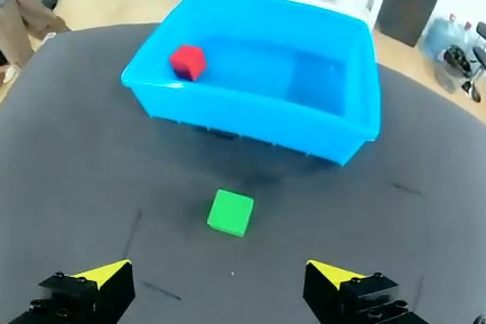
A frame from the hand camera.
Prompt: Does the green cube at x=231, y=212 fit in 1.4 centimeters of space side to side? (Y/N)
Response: N

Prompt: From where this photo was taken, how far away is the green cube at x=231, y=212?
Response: Its depth is about 18.6 centimeters.

